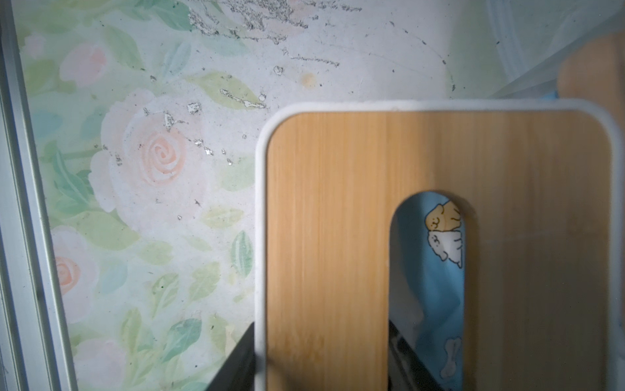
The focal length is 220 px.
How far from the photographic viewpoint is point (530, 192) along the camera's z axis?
0.07 meters

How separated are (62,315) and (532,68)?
1.517ft

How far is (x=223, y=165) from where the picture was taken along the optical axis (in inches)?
7.77

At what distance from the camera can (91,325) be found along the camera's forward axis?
20.0 centimetres

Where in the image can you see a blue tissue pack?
[441,237]

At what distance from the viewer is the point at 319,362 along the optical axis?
2.74 inches

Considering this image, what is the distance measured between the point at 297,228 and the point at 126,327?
22.9 centimetres

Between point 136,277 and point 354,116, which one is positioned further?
point 136,277

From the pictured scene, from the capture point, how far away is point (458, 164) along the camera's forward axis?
0.07 metres

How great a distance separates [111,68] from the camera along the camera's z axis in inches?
7.94

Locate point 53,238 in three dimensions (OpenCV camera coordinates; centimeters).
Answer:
(-23.3, 3.6, 20.3)

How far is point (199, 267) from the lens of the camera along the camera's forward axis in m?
0.20

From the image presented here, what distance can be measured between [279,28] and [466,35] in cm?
16.2

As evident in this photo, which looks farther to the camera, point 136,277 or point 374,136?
point 136,277

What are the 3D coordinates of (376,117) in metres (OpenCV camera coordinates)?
(0.021, -0.024, 0.074)

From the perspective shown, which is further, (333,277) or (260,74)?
(260,74)

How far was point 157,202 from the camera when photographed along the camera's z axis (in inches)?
7.84

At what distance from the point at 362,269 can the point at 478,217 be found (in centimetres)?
4.1
